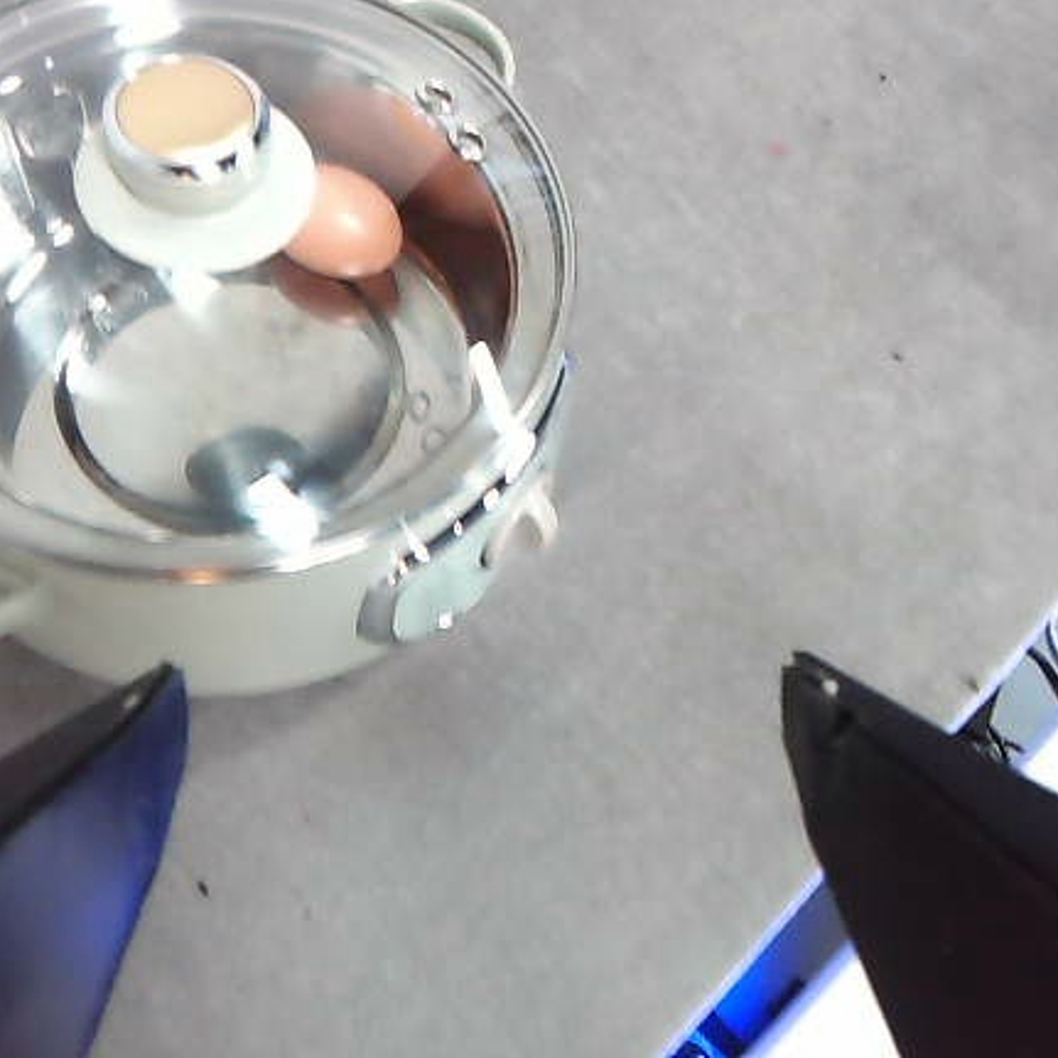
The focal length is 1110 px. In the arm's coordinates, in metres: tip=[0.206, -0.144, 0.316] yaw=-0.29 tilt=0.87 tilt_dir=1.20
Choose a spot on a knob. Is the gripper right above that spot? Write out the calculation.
Knob: pixel (190, 126)
Spot straight below the gripper: (410, 960)
Error right in the picture ≈ -0.071 m
Error up in the picture ≈ 0.195 m
Picture right, in the arm's axes = (cos(yaw), sin(yaw)) = (cos(-0.29), sin(-0.29)) = (0.958, -0.286)
Picture up, in the arm's axes = (-sin(yaw), cos(yaw)) = (0.286, 0.958)
Move = error right × picture right + error up × picture up = -0.071 × (0.958, -0.286) + 0.195 × (0.286, 0.958) = (-0.012, 0.207) m
Goal = tip + move = (0.206, -0.144) + (-0.012, 0.207) = (0.194, 0.063) m
Length of the move = √((-0.012)² + 0.207²) = 0.207 m
Lined up (within 0.02 m)? 0.207 ≥ 0.02, so no
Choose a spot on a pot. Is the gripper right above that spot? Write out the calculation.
Pot: pixel (209, 619)
Spot straight below the gripper: (410, 960)
Error right in the picture ≈ -0.066 m
Error up in the picture ≈ 0.084 m
Picture right, in the arm's axes = (cos(yaw), sin(yaw)) = (cos(-0.29), sin(-0.29)) = (0.958, -0.286)
Picture up, in the arm's axes = (-sin(yaw), cos(yaw)) = (0.286, 0.958)
Move = error right × picture right + error up × picture up = -0.066 × (0.958, -0.286) + 0.084 × (0.286, 0.958) = (-0.039, 0.099) m
Goal = tip + move = (0.206, -0.144) + (-0.039, 0.099) = (0.167, -0.045) m
Length of the move = √((-0.039)² + 0.099²) = 0.106 m
Lined up (within 0.02 m)? 0.106 ≥ 0.02, so no
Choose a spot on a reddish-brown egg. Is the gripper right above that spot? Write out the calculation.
Reddish-brown egg: pixel (347, 219)
Spot straight below the gripper: (410, 960)
Error right in the picture ≈ -0.033 m
Error up in the picture ≈ 0.265 m
Picture right, in the arm's axes = (cos(yaw), sin(yaw)) = (cos(-0.29), sin(-0.29)) = (0.958, -0.286)
Picture up, in the arm's axes = (-sin(yaw), cos(yaw)) = (0.286, 0.958)
Move = error right × picture right + error up × picture up = -0.033 × (0.958, -0.286) + 0.265 × (0.286, 0.958) = (0.044, 0.263) m
Goal = tip + move = (0.206, -0.144) + (0.044, 0.263) = (0.250, 0.119) m
Length of the move = √(0.044² + 0.263²) = 0.267 m
Lined up (within 0.02 m)? 0.267 ≥ 0.02, so no
